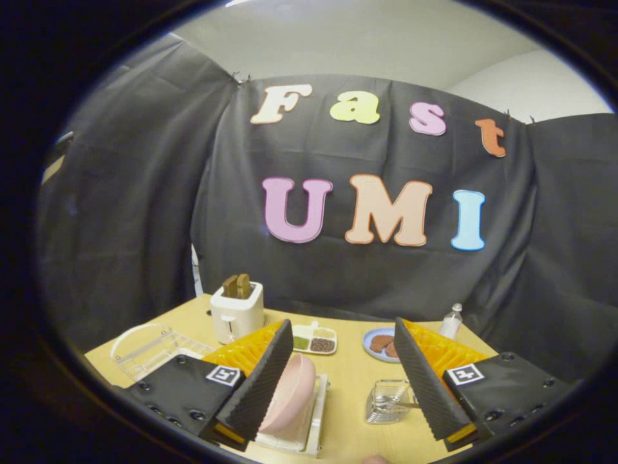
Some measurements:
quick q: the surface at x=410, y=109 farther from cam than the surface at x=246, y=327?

Yes

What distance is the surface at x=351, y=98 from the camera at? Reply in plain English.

Roughly 33.5 in from the viewpoint.

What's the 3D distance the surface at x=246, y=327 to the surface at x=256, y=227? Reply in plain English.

21.4 in or so.

